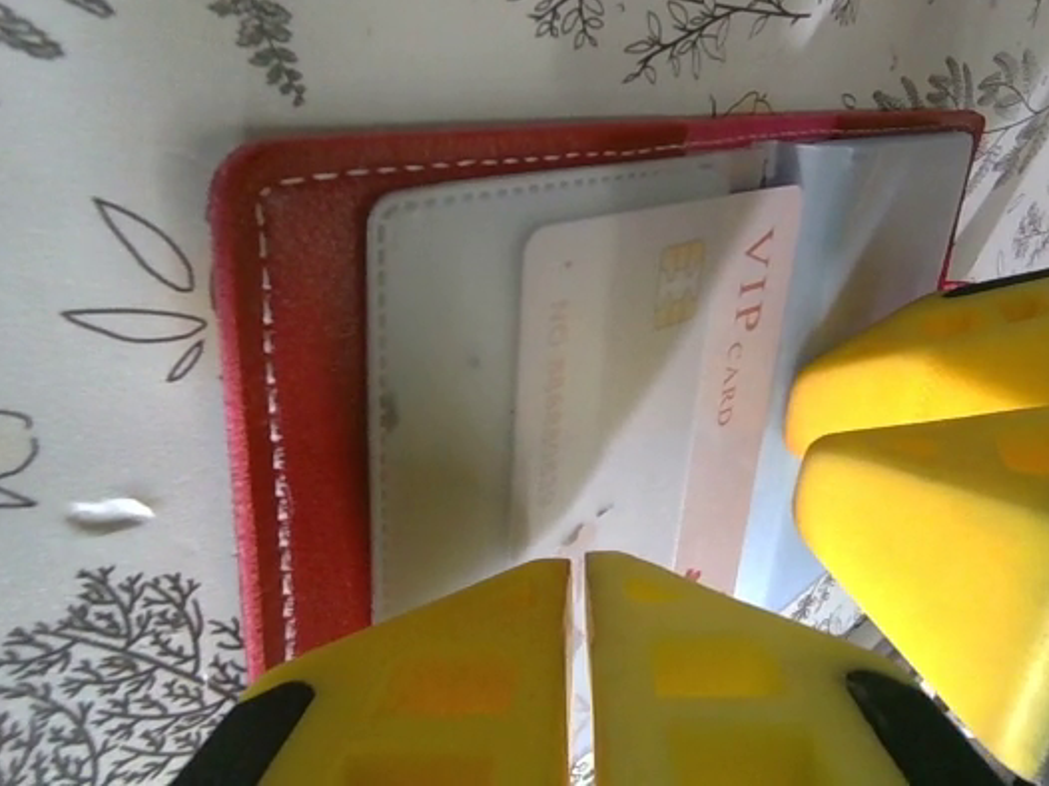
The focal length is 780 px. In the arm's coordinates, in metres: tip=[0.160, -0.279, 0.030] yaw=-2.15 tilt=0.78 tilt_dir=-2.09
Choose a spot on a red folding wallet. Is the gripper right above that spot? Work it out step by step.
Red folding wallet: at (290, 206)
Going straight down, the gripper lands at: (519, 548)
Gap right in the image ≈ -0.021 m
Gap up in the image ≈ 0.051 m
Image right, in the arm's axes = (cos(yaw), sin(yaw)) = (cos(-2.15), sin(-2.15)) = (-0.547, -0.837)
Image up, in the arm's axes = (-sin(yaw), cos(yaw)) = (0.837, -0.547)
Move = gap right * image right + gap up * image up = -0.021 * (-0.547, -0.837) + 0.051 * (0.837, -0.547) = (0.054, -0.010) m
Target = tip + move = (0.160, -0.279) + (0.054, -0.010) = (0.214, -0.289) m
Length of the move = sqrt(0.054^2 + (-0.010)^2) = 0.055 m
Lined up (within 0.02 m)? 0.055 >= 0.02, so no
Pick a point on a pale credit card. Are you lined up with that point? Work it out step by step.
Pale credit card: at (649, 326)
Going straight down, the gripper lands at: (519, 548)
Gap right in the image ≈ 0.025 m
Gap up in the image ≈ 0.024 m
Image right, in the arm's axes = (cos(yaw), sin(yaw)) = (cos(-2.15), sin(-2.15)) = (-0.547, -0.837)
Image up, in the arm's axes = (-sin(yaw), cos(yaw)) = (0.837, -0.547)
Move = gap right * image right + gap up * image up = 0.025 * (-0.547, -0.837) + 0.024 * (0.837, -0.547) = (0.006, -0.034) m
Target = tip + move = (0.160, -0.279) + (0.006, -0.034) = (0.166, -0.313) m
Length of the move = sqrt(0.006^2 + (-0.034)^2) = 0.035 m
Lined up (within 0.02 m)? 0.035 >= 0.02, so no
